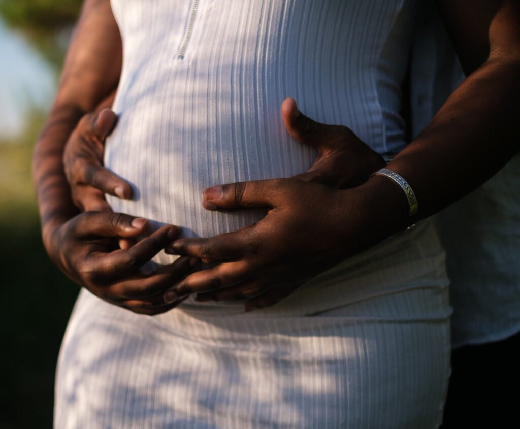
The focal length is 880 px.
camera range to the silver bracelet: 0.740 m
